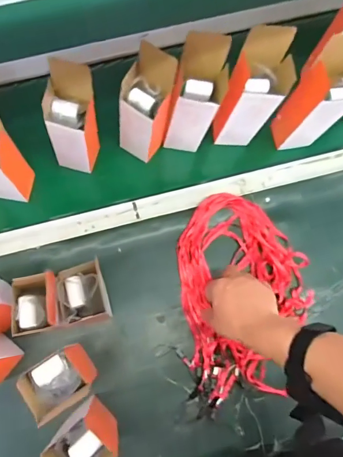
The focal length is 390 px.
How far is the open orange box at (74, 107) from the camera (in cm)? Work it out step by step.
Endpoints: (63, 59), (76, 170)
True size ≈ 18.2 cm
Size in pixels = √((76 - 63)² + (170 - 59)²) = 112 px
Depth = focal length · true size / size in pixels = 390 · 18.2 / 112 = 63.4 cm
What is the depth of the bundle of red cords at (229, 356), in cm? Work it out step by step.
Endpoints: (207, 197), (220, 403)
True size ≈ 34.9 cm
Size in pixels = √((220 - 207)² + (403 - 197)²) = 206 px
Depth = focal length · true size / size in pixels = 390 · 34.9 / 206 = 66.1 cm
